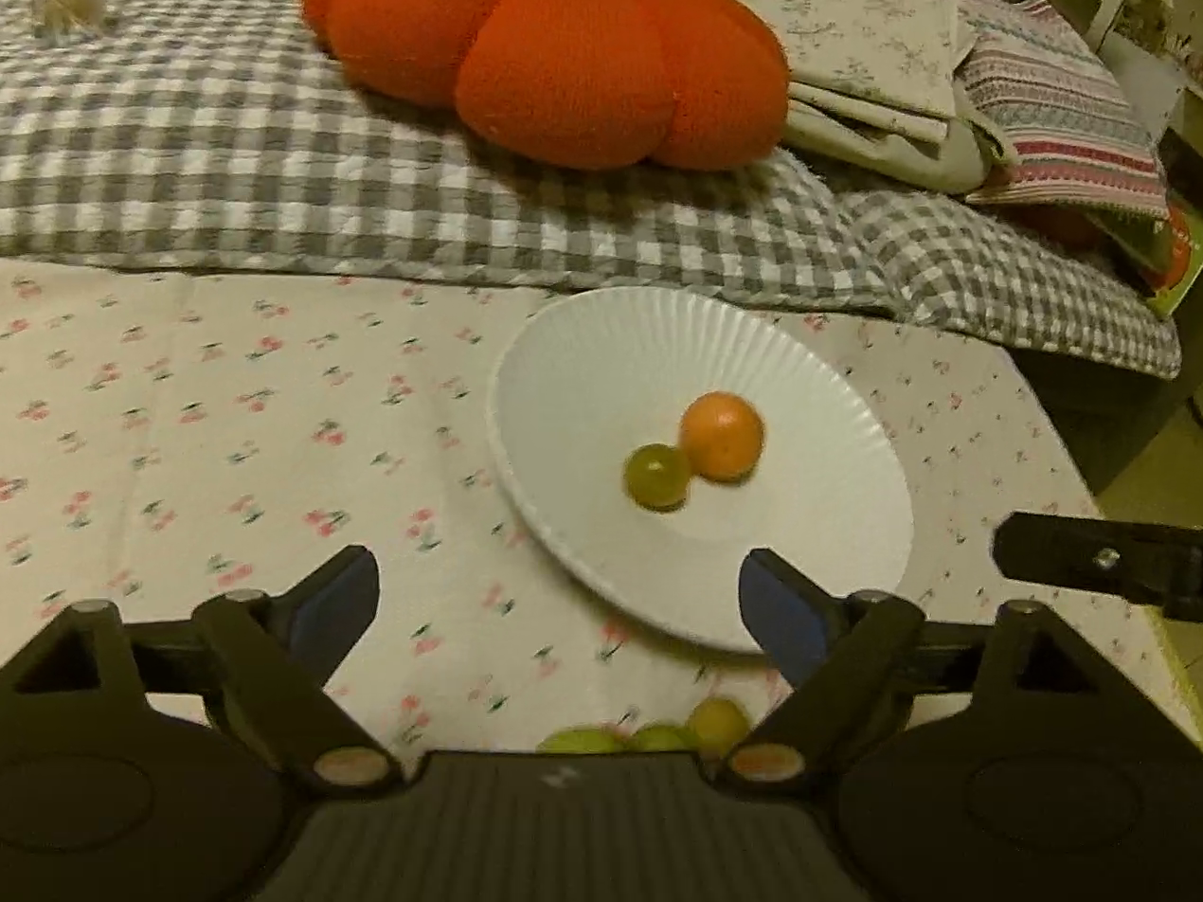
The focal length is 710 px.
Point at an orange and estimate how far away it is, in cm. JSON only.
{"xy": [718, 428], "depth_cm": 33.4}
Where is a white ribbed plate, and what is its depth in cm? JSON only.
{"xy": [602, 373], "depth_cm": 35.9}
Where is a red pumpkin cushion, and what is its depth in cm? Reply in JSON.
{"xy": [576, 52], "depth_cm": 36.8}
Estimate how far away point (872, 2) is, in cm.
62.0
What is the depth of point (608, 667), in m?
0.269
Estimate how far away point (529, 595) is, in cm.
28.1
